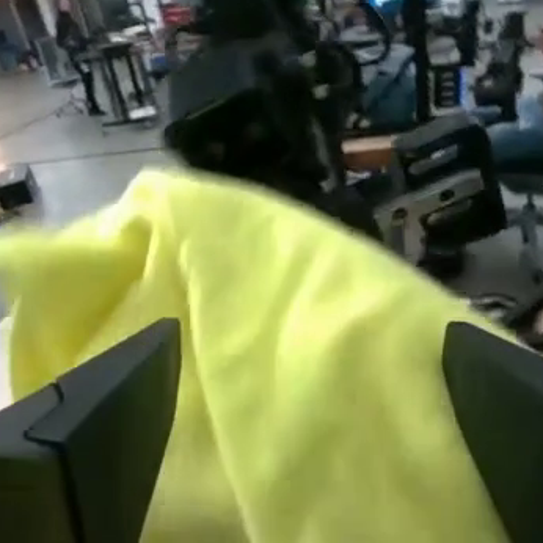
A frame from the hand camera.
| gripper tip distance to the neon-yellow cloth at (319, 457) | 21 mm. |
